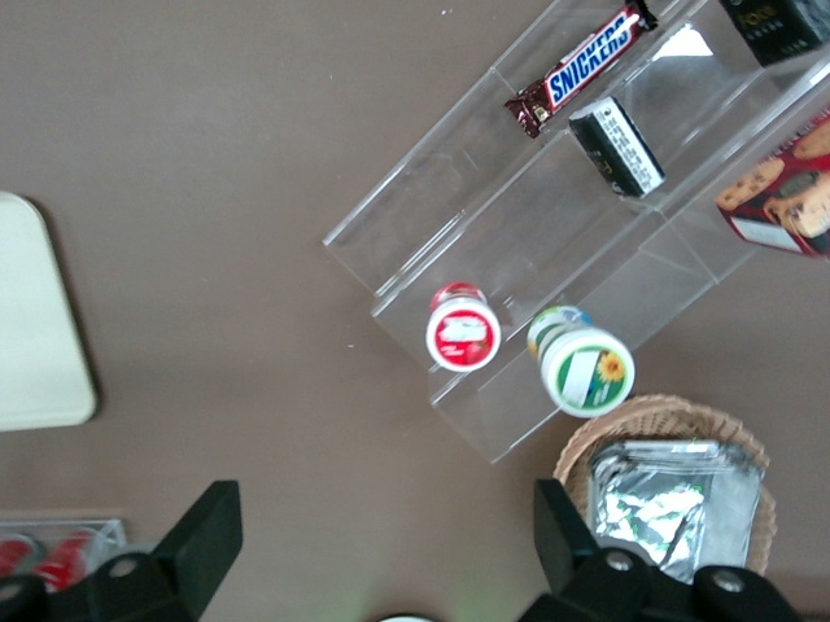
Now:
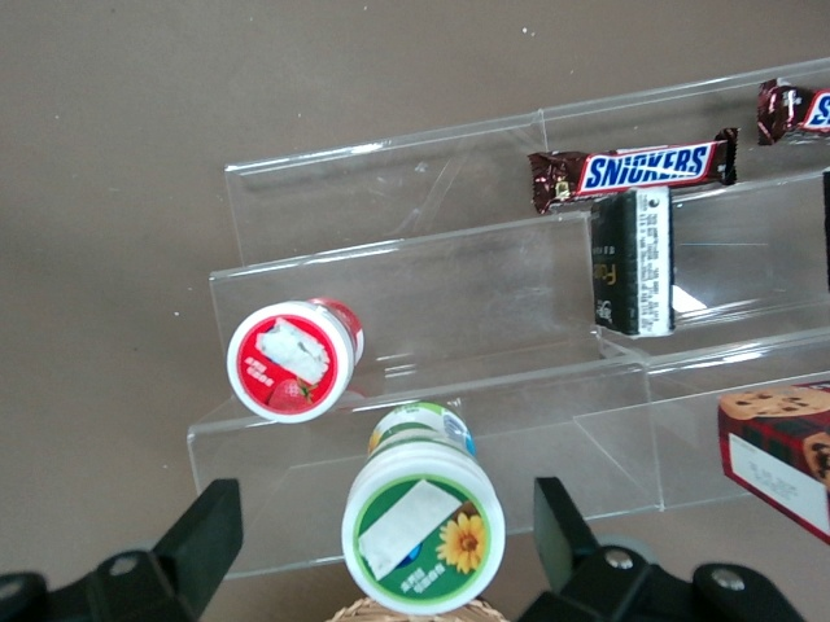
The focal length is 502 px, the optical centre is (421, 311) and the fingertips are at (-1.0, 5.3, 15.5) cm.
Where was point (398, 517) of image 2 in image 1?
[574, 375]
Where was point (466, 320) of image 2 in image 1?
[534, 242]
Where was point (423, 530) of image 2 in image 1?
[589, 374]
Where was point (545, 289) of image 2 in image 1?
[571, 192]
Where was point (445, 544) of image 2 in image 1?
[602, 374]
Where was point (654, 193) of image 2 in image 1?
[604, 106]
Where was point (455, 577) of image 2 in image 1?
[616, 385]
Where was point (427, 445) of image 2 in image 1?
[565, 335]
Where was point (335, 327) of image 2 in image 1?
[473, 303]
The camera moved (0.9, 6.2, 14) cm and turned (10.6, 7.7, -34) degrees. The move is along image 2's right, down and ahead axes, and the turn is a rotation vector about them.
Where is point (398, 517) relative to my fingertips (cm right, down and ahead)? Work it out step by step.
In image 1: (574, 375)
Lens distortion: small, but there's too little parallax to triangulate reliably
Depth ≈ 16.2 cm
Right of the camera = (x − centre x) × depth / focal length = (398 − 421) × 16.2 / 502 = -0.7 cm
Down from the camera = (y − centre y) × depth / focal length = (517 − 311) × 16.2 / 502 = 6.6 cm
Offset = (right, down, depth) − fingertips = (-0.7, 6.6, 16.2) − (-1.0, 5.3, 15.5) = (0.3, 1.3, 0.7) cm
Between the fingers? maybe
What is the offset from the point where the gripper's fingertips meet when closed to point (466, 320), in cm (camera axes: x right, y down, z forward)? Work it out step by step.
In image 1: (534, 242)
Lens distortion: small
With the camera's turn undone = (534, 242) rotated by (-10.6, -7.7, 34) degrees = (461, 385)
Parallax in y = 385 − 320 = 65 px
Pixels from centre = 385 − 311 = 74 px
Depth = (focal length × move down − pixels from centre × move ahead) / parallax = (502 × 6.2 − 74 × 14) / 65 = (3112.4 − 1036) / 65 = 2076.4 / 65 = 31.9 cm
Right of the camera = (x − centre x) × depth / focal length = (466 − 421) × 31.9 / 502 = 2.9 cm
Down from the camera = (y − centre y) × depth / focal length = (320 − 311) × 31.9 / 502 = 0.6 cm
Offset = (right, down, depth) − fingertips = (2.9, 0.6, 31.9) − (-1.0, 5.3, 15.5) = (3.9, -4.7, 16.4) cm
Between the fingers? no
